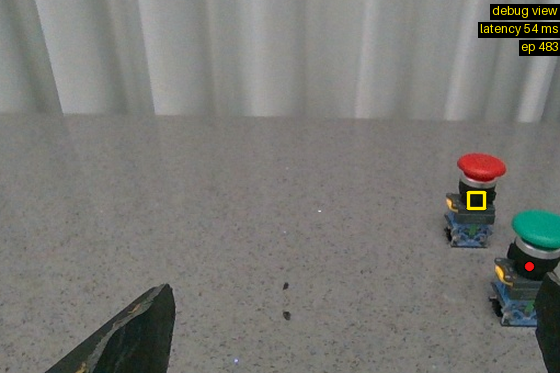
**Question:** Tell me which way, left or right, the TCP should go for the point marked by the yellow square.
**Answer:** right

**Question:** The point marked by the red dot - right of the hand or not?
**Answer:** yes

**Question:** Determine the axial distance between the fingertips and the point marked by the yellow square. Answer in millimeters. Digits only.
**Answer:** 236

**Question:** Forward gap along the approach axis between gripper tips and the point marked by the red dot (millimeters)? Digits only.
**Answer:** 143

